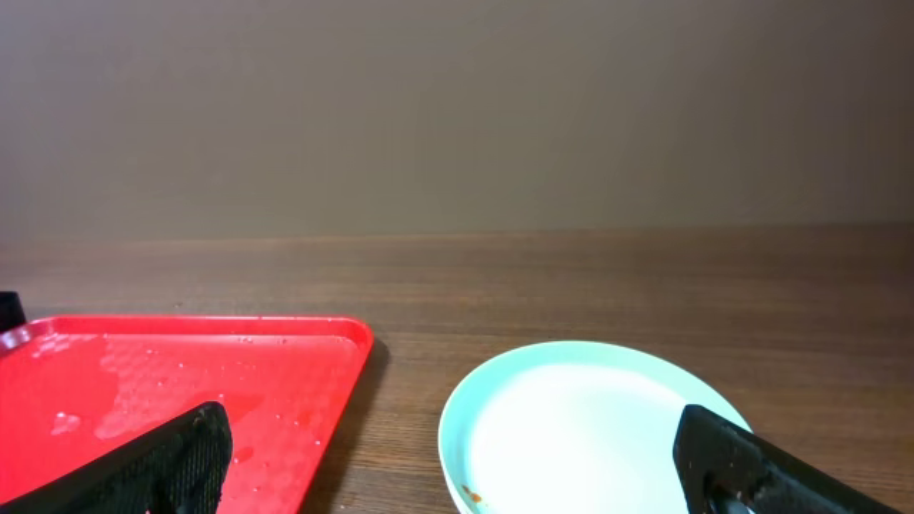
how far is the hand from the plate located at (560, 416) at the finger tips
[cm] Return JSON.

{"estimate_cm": 24.7}

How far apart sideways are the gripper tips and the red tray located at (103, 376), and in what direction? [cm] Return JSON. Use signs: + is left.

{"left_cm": 31.3}

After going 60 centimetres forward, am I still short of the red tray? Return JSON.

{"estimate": false}

